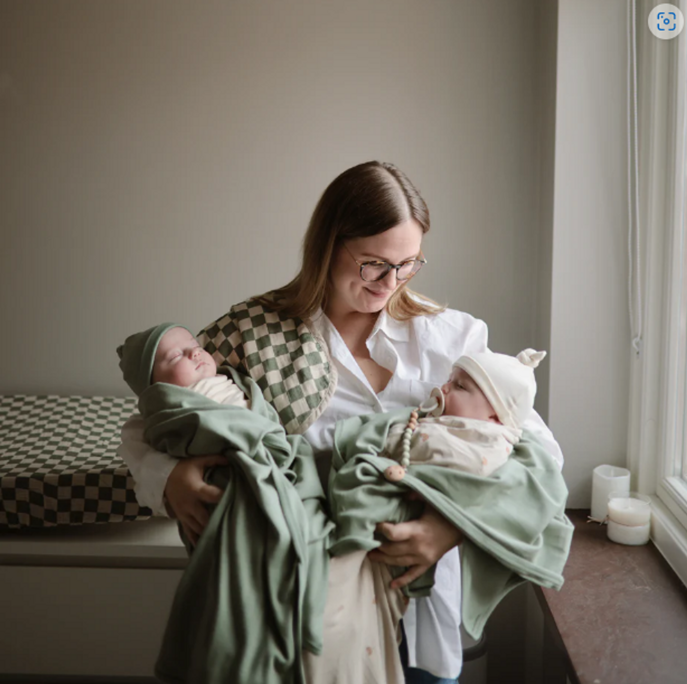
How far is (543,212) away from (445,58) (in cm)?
65

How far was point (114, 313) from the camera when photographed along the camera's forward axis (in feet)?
9.18

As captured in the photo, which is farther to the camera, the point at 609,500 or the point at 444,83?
the point at 444,83

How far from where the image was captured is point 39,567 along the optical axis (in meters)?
2.04

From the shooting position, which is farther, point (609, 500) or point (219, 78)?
point (219, 78)

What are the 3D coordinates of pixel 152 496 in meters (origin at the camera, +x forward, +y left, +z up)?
(1.46, 0.38, -0.31)

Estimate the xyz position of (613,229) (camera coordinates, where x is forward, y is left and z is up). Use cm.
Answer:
(215, -80, 33)

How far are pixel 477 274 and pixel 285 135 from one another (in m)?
0.86

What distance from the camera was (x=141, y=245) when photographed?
2.75 m

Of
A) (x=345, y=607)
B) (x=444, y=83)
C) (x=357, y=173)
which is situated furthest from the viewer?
(x=444, y=83)

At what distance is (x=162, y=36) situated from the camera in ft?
8.60

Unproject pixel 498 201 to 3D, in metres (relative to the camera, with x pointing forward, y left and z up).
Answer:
(2.58, -0.55, 0.50)

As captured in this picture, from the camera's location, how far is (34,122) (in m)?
2.71

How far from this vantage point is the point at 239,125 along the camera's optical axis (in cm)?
265

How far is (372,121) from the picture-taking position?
260 centimetres

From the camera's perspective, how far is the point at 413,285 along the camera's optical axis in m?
2.65

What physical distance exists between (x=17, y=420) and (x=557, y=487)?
1950mm

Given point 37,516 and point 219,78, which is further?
point 219,78

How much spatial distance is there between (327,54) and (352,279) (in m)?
1.32

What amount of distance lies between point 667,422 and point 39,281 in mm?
2276

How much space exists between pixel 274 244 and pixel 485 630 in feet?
5.13

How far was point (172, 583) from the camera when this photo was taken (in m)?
2.08

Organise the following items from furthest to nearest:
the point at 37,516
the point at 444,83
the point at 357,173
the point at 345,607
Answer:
the point at 444,83 → the point at 37,516 → the point at 357,173 → the point at 345,607
